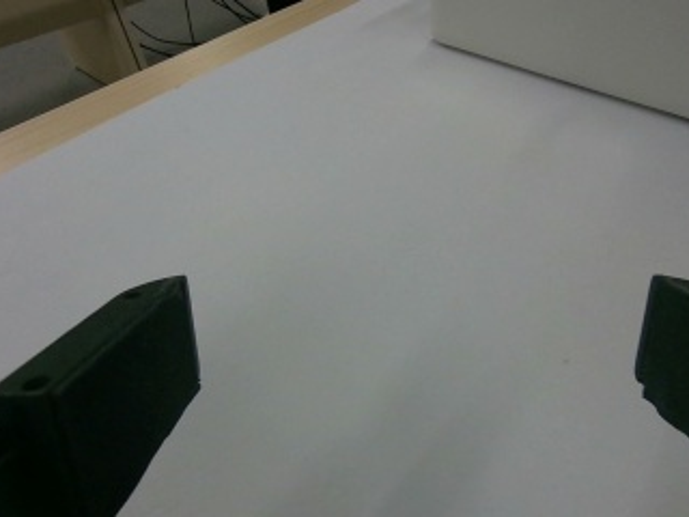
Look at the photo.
Identify the one closer to the camera: point (22, 110) or point (209, 80). -> Point (209, 80).
Report the point-to-point distance between point (229, 406) and point (263, 98). Give it in cm. -> Approximately 26.0 centimeters.
What depth would a depth sensor at the camera report for point (229, 406) in cm? -> Approximately 20.1 centimeters.
How far back is point (263, 98) relative to point (474, 259), as seen by the camera in cm? -> Approximately 13.0 centimeters.
Depth of point (502, 110) from the viewer in cm? -> Approximately 34.4 centimeters.
Quick one: depth of point (11, 39) in cm? -> Approximately 138.4 centimeters.
